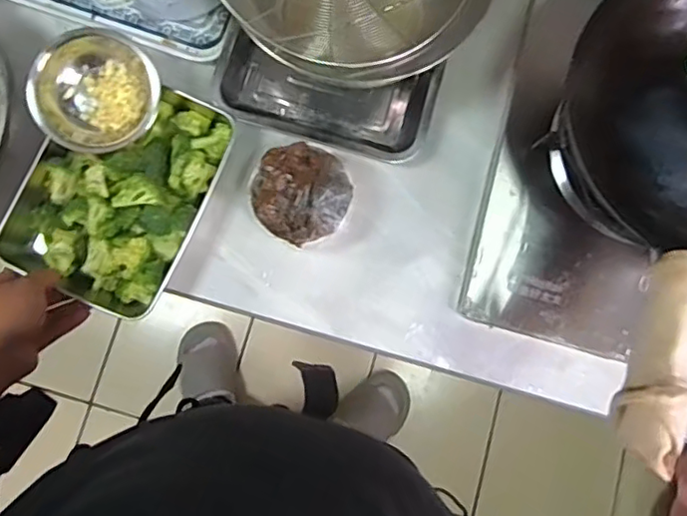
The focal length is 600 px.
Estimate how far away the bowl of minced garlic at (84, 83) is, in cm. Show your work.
Endpoints: (24, 90), (161, 90)
Actual span ~ 15.3 cm
Span in the image = 161 - 24 = 137 px
Distance from the camera = focal length * actual span / span in the image = 600 * 15.3 / 137 = 67.0 cm
